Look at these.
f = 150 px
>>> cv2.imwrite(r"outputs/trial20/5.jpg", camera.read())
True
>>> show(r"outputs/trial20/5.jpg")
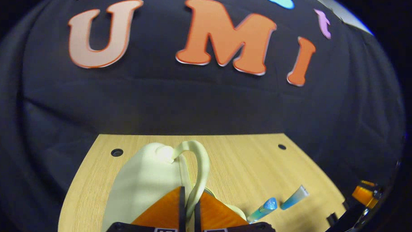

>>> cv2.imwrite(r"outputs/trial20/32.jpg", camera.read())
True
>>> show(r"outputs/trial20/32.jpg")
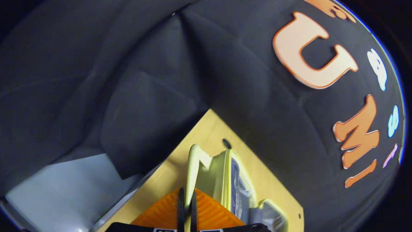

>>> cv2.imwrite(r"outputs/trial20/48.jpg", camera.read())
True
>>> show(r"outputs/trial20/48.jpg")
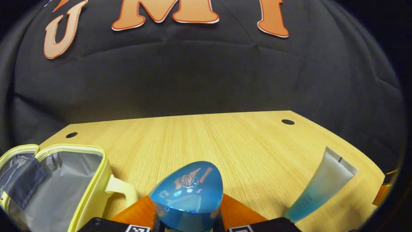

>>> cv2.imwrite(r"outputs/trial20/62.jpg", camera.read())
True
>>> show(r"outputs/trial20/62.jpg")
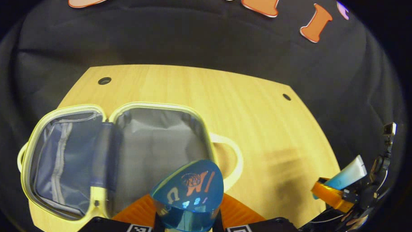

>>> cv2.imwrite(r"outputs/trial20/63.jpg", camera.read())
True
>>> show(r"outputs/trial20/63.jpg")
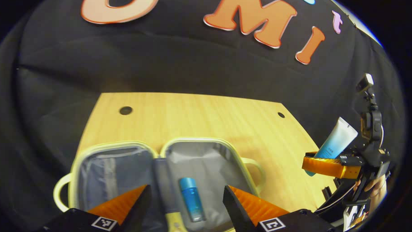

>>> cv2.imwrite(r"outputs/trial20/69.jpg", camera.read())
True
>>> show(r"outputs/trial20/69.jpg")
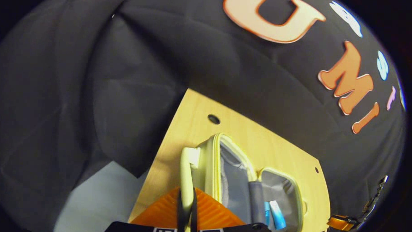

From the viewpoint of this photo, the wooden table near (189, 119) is 499 mm away.
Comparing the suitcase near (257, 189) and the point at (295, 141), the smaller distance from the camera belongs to the suitcase near (257, 189).
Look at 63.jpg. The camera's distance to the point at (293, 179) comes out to 436 mm.
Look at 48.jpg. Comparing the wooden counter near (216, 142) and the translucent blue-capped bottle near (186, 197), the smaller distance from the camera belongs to the translucent blue-capped bottle.
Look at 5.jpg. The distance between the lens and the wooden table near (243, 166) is 584 mm.
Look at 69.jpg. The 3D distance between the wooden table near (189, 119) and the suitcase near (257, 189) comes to 333 mm.
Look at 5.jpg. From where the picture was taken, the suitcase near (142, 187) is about 121 mm away.
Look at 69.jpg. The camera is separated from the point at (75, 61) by 304 mm.
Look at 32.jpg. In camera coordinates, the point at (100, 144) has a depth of 692 mm.
